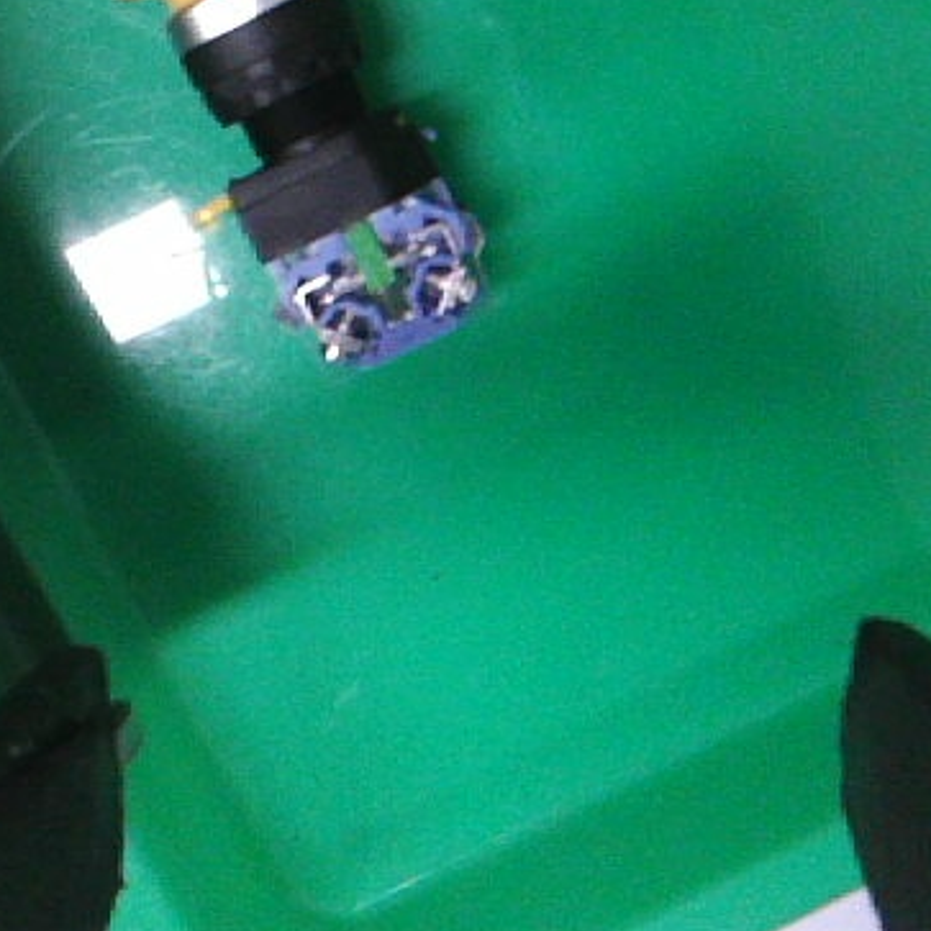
- Is the bright green tray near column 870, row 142 left or right of the robot hand?
= right
- what's the forward distance to the bright green tray from the fingertips along the gripper's axis
(Unit: cm)
= 14.7
